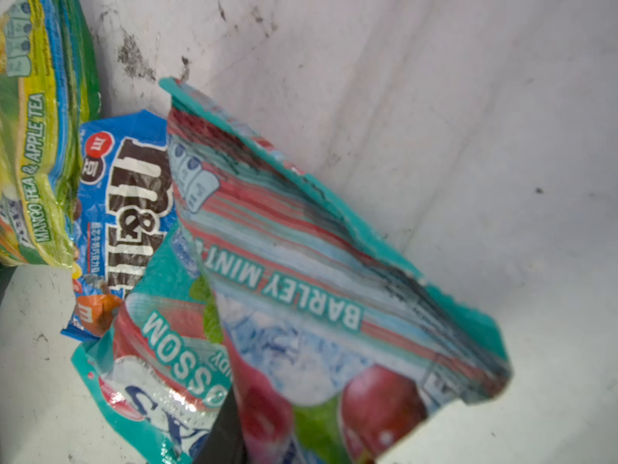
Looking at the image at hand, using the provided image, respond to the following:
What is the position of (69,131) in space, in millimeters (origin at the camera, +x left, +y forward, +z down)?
(113, 109, -44)

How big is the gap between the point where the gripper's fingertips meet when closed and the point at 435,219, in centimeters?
7.8

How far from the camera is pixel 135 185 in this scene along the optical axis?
104 mm

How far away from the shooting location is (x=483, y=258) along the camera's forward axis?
100 millimetres

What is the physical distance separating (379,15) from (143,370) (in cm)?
15.4

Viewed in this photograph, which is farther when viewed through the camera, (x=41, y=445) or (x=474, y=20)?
(x=41, y=445)

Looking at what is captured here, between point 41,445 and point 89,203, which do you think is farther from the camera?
point 41,445

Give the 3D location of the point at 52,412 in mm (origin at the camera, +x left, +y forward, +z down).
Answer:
(211, 194, 139)

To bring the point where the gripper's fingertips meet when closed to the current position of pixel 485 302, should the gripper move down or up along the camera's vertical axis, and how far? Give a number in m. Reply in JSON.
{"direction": "up", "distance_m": 0.024}

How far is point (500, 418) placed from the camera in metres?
0.109

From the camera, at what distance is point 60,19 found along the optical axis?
0.103m

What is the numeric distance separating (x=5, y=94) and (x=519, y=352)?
233 millimetres

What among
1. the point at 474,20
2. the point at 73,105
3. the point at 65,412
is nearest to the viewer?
the point at 474,20

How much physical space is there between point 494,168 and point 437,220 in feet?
0.075

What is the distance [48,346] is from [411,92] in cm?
28.3

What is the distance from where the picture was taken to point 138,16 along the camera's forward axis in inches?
4.54

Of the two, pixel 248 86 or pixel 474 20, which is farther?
pixel 248 86

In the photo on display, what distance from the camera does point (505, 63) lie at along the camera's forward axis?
8.9 centimetres

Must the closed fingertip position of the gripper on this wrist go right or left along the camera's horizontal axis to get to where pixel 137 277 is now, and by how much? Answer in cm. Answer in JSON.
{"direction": "left", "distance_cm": 6.8}

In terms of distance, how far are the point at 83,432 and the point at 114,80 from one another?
0.240m

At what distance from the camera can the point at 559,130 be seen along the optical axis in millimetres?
89

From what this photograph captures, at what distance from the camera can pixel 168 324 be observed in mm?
96

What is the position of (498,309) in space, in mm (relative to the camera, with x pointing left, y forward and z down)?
(-67, 102, 26)

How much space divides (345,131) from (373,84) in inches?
0.71

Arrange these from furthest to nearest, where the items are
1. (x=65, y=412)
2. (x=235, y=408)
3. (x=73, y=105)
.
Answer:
(x=65, y=412), (x=73, y=105), (x=235, y=408)

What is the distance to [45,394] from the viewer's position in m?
0.193

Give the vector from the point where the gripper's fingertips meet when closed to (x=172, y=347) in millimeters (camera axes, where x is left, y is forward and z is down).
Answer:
(40, 0, -6)
